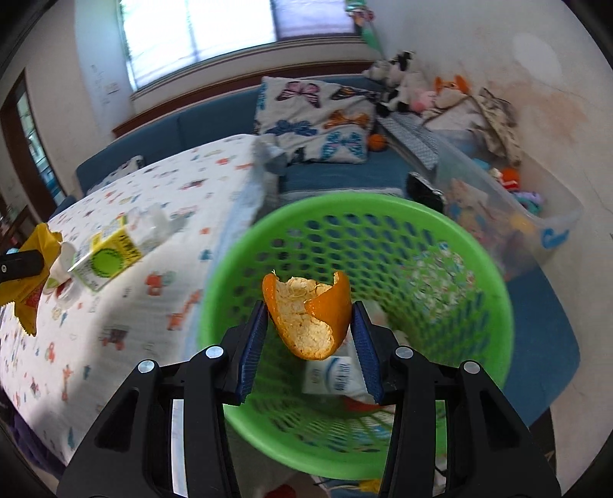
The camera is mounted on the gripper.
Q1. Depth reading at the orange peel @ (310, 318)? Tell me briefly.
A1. About 103mm from the camera.

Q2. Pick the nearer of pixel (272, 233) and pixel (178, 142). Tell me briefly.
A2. Pixel (272, 233) is in front.

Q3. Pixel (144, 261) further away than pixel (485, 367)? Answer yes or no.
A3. Yes

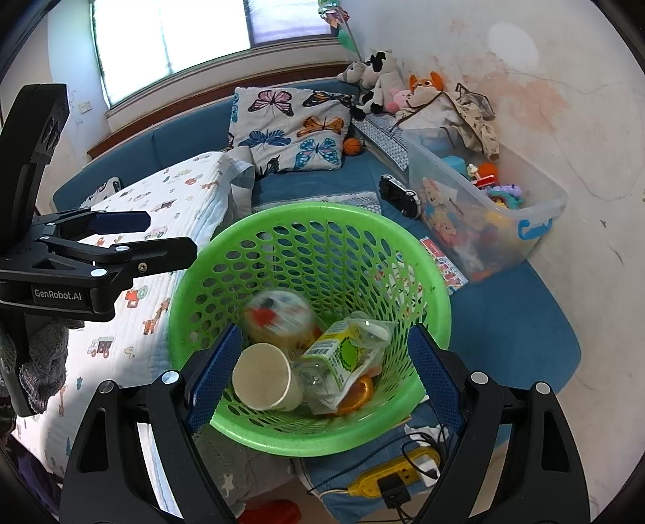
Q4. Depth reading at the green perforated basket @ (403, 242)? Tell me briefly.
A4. About 255mm from the camera.

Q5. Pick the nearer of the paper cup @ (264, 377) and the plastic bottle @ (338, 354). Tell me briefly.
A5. The paper cup is in front.

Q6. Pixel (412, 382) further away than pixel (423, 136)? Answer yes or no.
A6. No

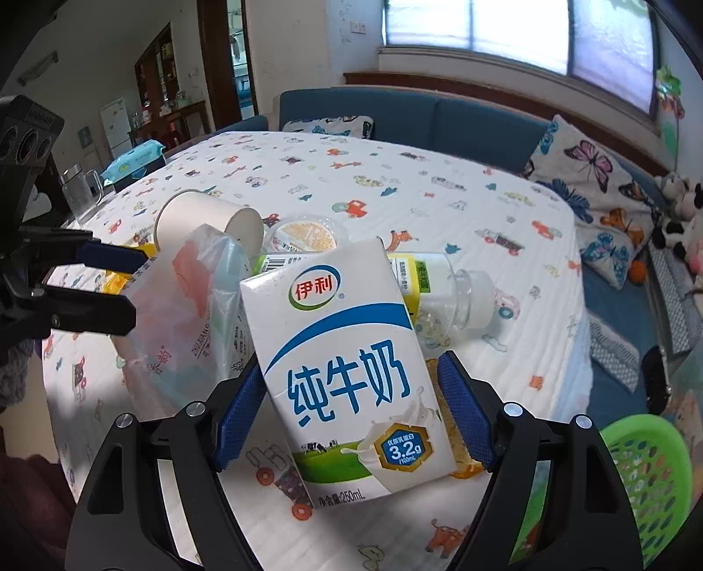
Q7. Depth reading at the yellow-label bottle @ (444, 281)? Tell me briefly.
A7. About 152mm from the camera.

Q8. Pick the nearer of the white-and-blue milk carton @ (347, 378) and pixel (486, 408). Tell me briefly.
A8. Pixel (486, 408) is in front.

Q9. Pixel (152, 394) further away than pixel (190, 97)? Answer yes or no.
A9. No

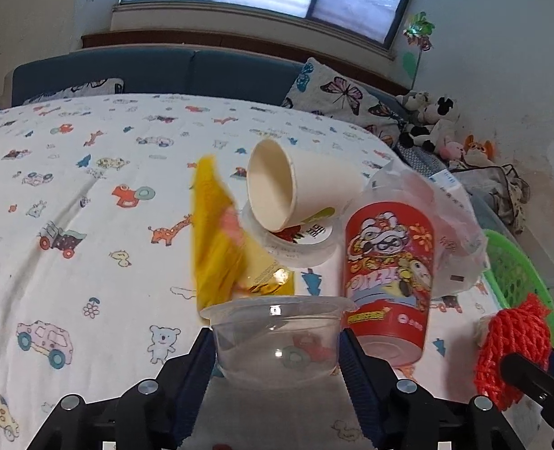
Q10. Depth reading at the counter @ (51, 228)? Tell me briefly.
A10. About 185mm from the camera.

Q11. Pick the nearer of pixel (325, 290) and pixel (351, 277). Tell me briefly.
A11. Pixel (351, 277) is in front.

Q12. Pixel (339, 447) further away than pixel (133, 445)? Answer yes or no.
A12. Yes

